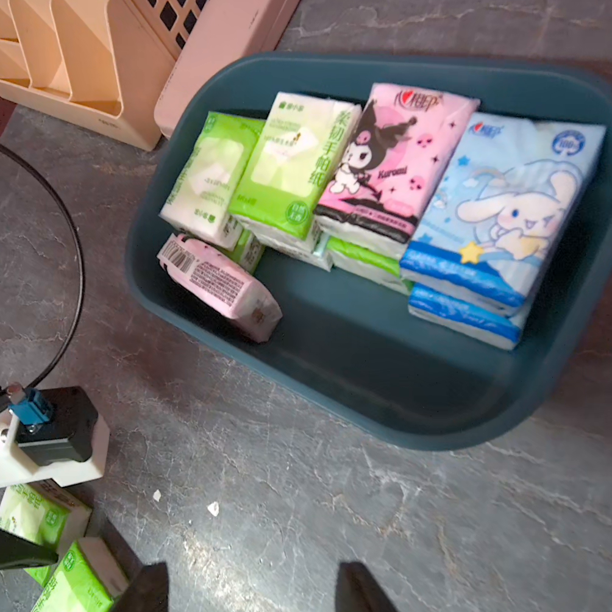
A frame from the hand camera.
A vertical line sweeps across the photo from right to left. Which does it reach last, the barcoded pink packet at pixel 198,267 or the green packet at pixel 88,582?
The green packet.
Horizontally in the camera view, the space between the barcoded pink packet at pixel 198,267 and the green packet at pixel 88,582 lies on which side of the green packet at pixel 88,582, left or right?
Right.
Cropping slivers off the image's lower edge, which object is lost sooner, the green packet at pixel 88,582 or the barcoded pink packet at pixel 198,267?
The green packet.
